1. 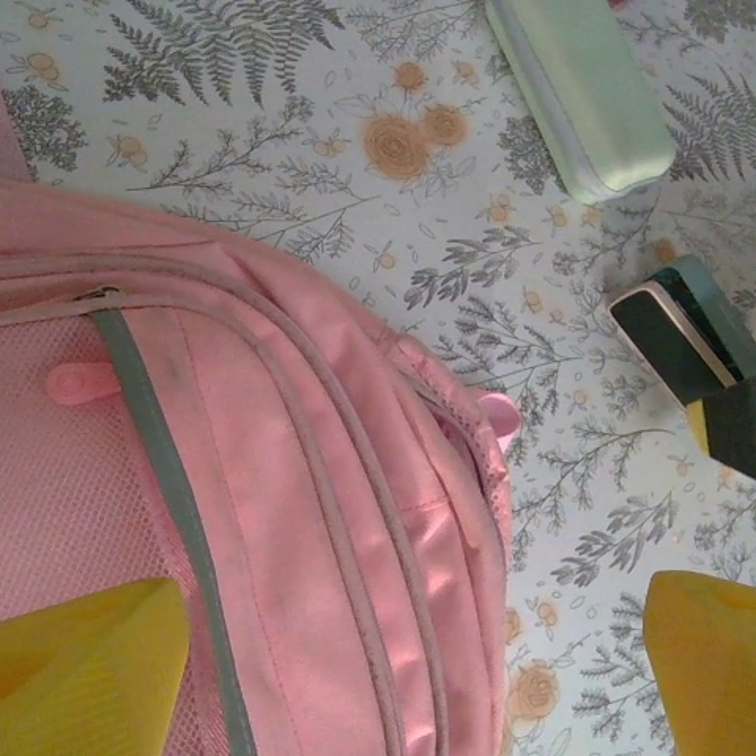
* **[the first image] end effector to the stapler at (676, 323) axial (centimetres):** 28.3
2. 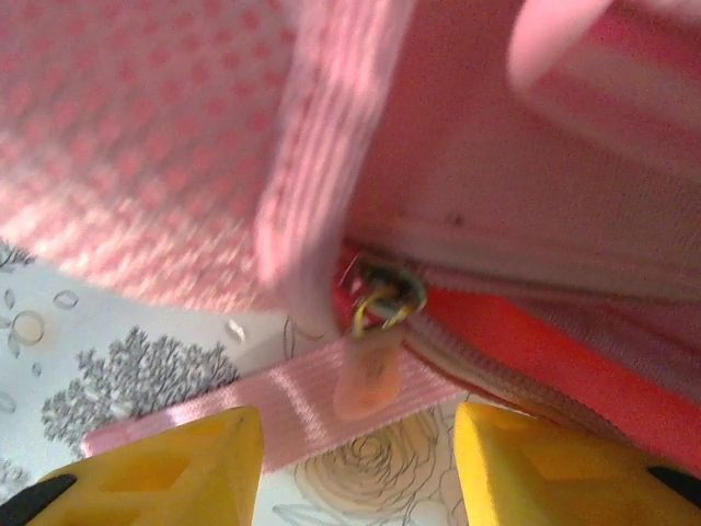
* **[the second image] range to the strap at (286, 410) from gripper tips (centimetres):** 2.8
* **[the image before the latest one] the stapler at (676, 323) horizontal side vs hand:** right
